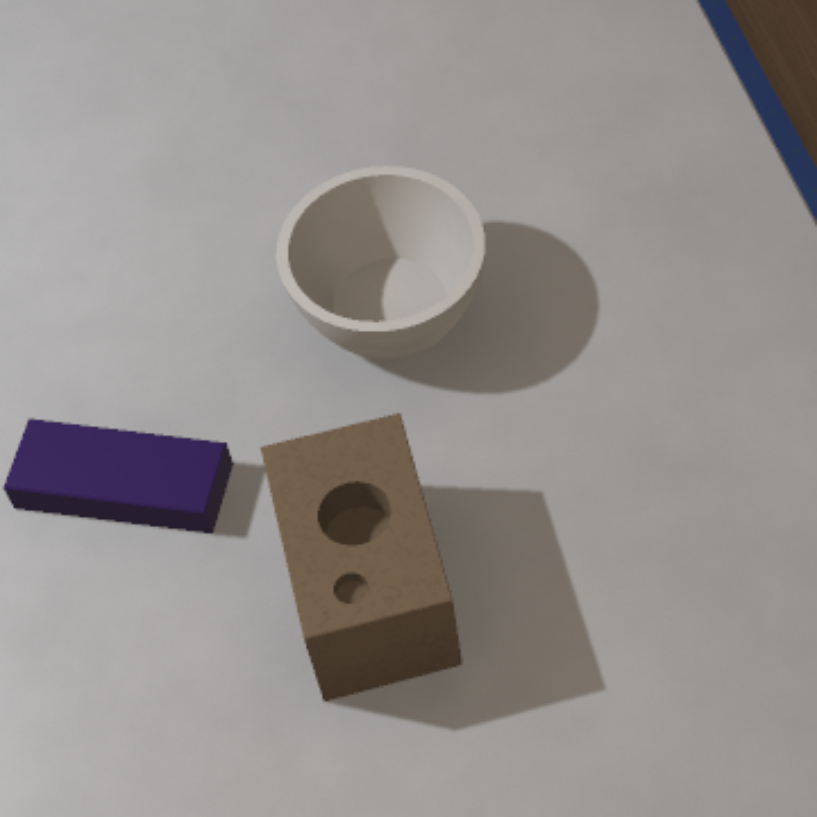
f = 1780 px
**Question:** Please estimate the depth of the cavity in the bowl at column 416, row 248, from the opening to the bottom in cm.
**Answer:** 4

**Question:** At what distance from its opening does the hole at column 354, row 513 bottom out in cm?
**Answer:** 2

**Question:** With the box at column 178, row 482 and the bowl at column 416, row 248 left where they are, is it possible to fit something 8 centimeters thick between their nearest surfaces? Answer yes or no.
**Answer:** No.

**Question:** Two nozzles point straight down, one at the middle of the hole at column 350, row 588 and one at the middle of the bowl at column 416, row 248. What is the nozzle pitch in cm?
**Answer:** 16

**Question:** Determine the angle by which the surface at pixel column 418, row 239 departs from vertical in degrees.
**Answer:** 25

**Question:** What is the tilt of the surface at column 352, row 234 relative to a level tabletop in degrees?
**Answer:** 67

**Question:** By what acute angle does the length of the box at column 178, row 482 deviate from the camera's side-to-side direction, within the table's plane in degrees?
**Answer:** 11

